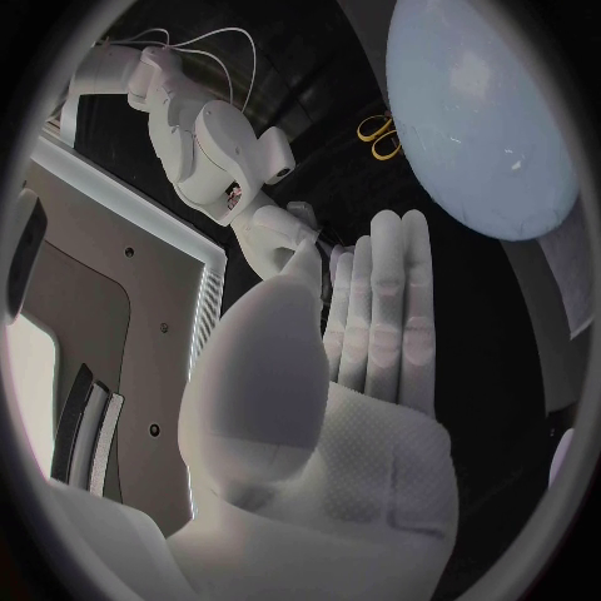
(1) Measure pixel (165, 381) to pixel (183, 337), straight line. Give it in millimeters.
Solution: around 310 mm
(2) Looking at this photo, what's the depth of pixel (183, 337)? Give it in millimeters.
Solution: around 1149 mm
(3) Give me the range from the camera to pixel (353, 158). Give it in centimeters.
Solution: around 81.5 cm
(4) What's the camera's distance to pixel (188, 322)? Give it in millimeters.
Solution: around 1210 mm
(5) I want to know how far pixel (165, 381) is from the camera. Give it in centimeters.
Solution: around 96.2 cm
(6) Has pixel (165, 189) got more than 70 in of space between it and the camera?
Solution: no
